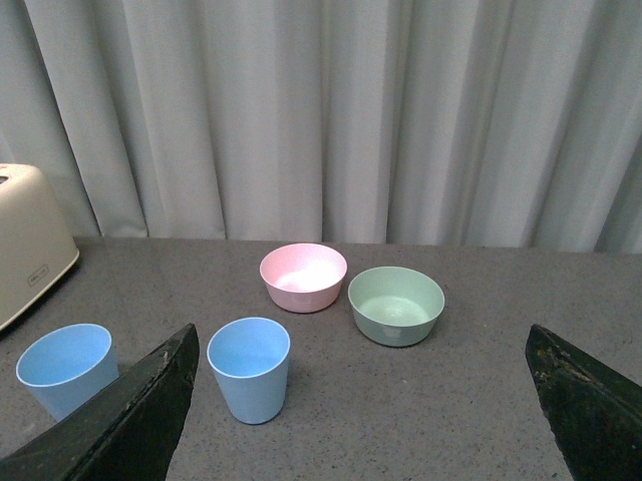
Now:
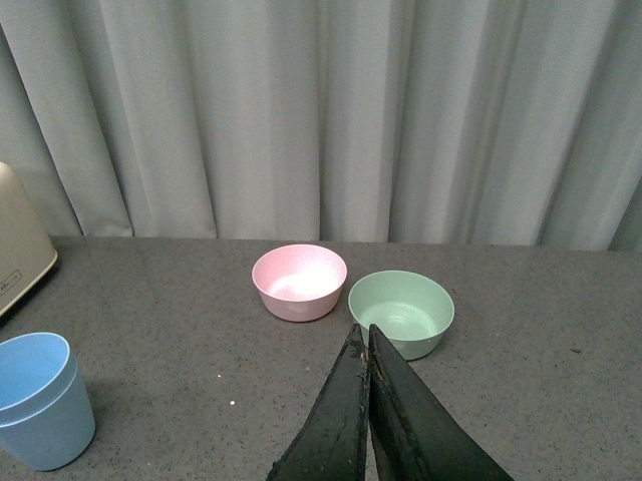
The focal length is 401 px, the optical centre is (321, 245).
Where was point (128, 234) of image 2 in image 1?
[144, 235]
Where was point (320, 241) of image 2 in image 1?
[322, 241]
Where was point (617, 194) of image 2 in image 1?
[599, 199]
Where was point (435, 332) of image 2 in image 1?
[426, 320]
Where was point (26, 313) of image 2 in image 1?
[52, 304]
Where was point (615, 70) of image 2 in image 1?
[593, 85]
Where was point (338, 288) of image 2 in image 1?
[339, 281]
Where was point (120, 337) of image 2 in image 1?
[139, 325]
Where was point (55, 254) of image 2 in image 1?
[77, 252]
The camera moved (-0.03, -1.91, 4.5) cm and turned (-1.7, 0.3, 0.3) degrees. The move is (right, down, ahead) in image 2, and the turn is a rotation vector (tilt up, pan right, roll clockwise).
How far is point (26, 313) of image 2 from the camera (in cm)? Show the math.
In image 1: (52, 304)
Lens distortion: small
Without the rotation = (52, 304) rotated by (1.7, -0.3, -0.3) degrees = (50, 293)
Disparity in x = 50 - 26 = 24 px
Pixels from centre = 50 - 321 = -271 px
Depth = (focal length × move right - pixels from centre × move ahead) / disparity = (401 × (-0.03) - (-271) × 4.5) / 24 = (-12.03 - (-1219.5)) / 24 = 1207.47 / 24 = 50.3 cm
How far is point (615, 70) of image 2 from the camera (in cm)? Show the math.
In image 1: (593, 85)
Lens distortion: small
Without the rotation = (593, 85) rotated by (1.7, -0.3, -0.3) degrees = (592, 70)
Disparity in x = 592 - 615 = -23 px
Pixels from centre = 592 - 321 = 271 px
Depth = (focal length × move right - pixels from centre × move ahead) / disparity = (401 × (-0.03) - 271 × 4.5) / (-23) = (-12.03 - 1219.5) / (-23) = -1231.53 / (-23) = 53.5 cm
